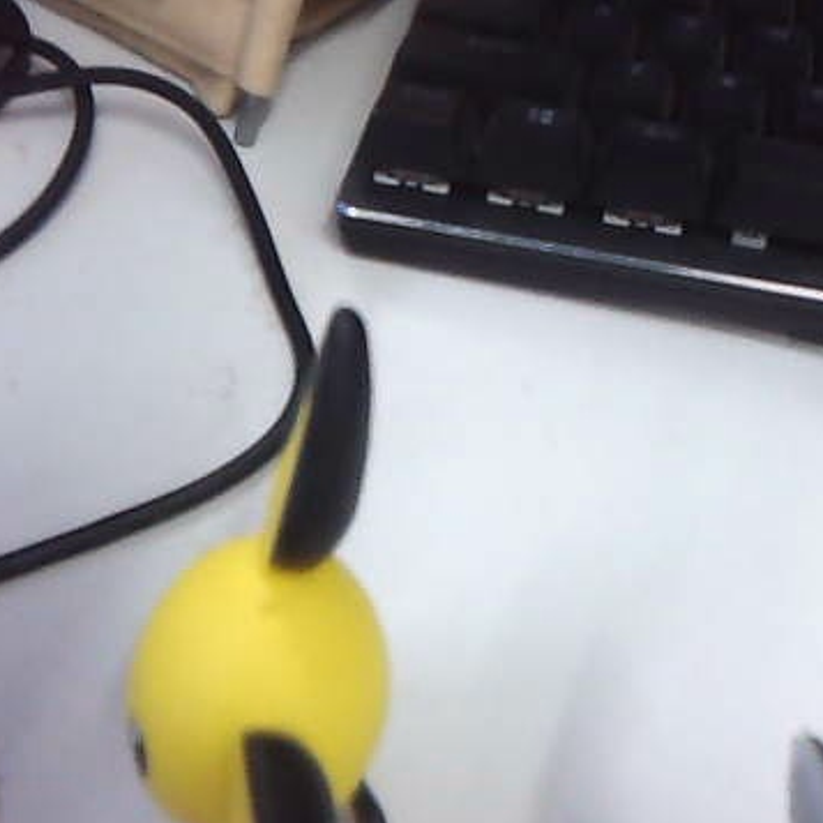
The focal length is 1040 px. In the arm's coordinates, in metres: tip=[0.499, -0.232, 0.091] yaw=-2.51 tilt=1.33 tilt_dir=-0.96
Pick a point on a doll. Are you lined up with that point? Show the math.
Doll: pixel (259, 685)
Where the gripper would land, going straight down: (380, 787)
Error right in the image ≈ -0.013 m
Error up in the image ≈ 0.011 m
Image right, in the arm's axes = (cos(yaw), sin(yaw)) = (cos(-2.51), sin(-2.51)) = (-0.807, -0.590)
Image up, in the arm's axes = (-sin(yaw), cos(yaw)) = (0.590, -0.807)
Move = error right × image right + error up × image up = -0.013 × (-0.807, -0.590) + 0.011 × (0.590, -0.807) = (0.017, -0.001) m
New position = tip + move = (0.499, -0.232) + (0.017, -0.001) = (0.516, -0.233) m
Length of the move = √(0.017² + (-0.001)²) = 0.017 m
Lined up (within 0.02 m)? 0.017 < 0.02, so yes
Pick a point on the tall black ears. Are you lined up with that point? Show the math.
Tall black ears: pixel (326, 446)
Where the gripper would land, going straight down: (380, 787)
Error right in the image ≈ -0.009 m
Error up in the image ≈ 0.029 m
Image right, in the arm's axes = (cos(yaw), sin(yaw)) = (cos(-2.51), sin(-2.51)) = (-0.807, -0.590)
Image up, in the arm's axes = (-sin(yaw), cos(yaw)) = (0.590, -0.807)
Move = error right × image right + error up × image up = -0.009 × (-0.807, -0.590) + 0.029 × (0.590, -0.807) = (0.024, -0.018) m
New position = tip + move = (0.499, -0.232) + (0.024, -0.018) = (0.523, -0.250) m
Length of the move = √(0.024² + (-0.018)²) = 0.030 m
Lined up (within 0.02 m)? 0.030 ≥ 0.02, so no
